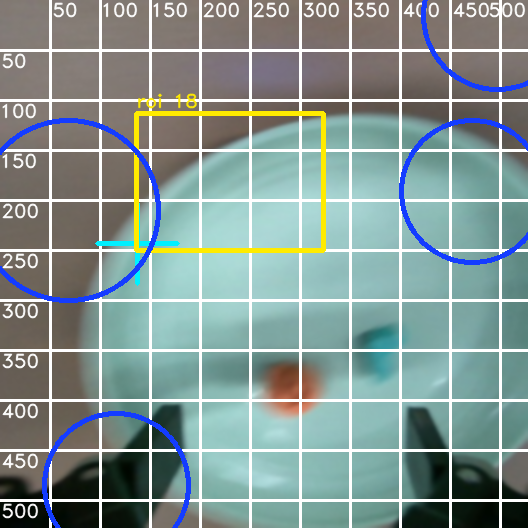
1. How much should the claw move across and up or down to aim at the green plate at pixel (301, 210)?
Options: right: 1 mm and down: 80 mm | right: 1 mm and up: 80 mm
right: 1 mm and up: 80 mm
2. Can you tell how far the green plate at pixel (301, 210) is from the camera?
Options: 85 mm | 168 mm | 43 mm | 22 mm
168 mm
